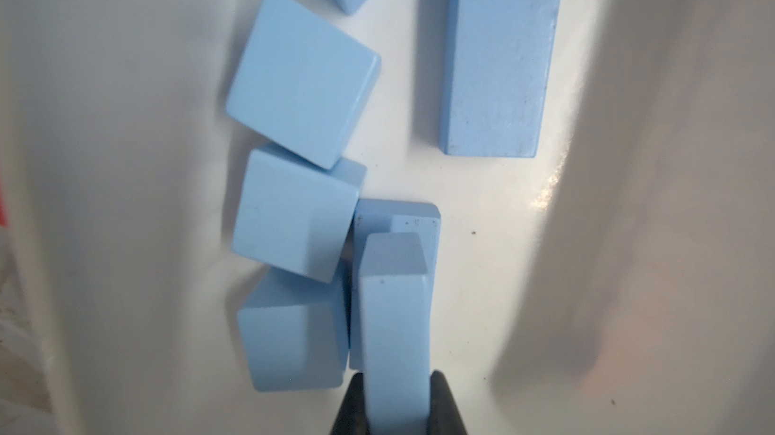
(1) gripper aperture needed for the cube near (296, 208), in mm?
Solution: Around 30 mm across.
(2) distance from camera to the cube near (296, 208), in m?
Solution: Depth: 0.09 m.
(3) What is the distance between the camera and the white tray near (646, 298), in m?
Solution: About 0.11 m from the camera.
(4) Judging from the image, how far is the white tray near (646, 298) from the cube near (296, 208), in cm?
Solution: About 12 cm.
